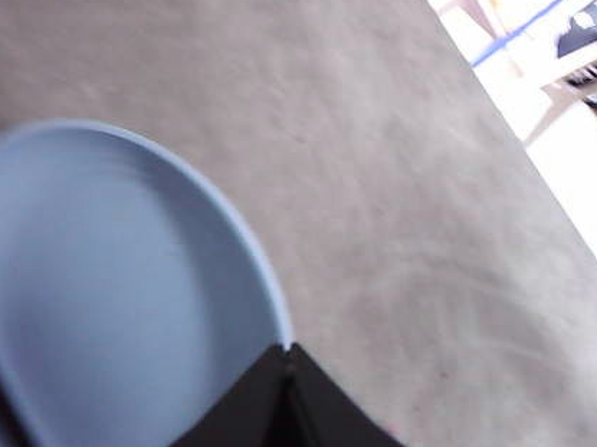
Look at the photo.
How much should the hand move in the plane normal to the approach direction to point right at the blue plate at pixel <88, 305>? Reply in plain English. The sideways and vertical offset from the gripper's axis to the blue plate at pixel <88, 305> is 0.094 m left and 0.069 m down.
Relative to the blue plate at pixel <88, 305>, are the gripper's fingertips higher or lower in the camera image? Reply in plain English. The gripper's fingertips are lower in the camera image.
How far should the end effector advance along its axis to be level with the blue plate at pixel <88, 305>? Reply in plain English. In the gripper's forward direction, the gap from the tips to the blue plate at pixel <88, 305> measures 0.174 m.
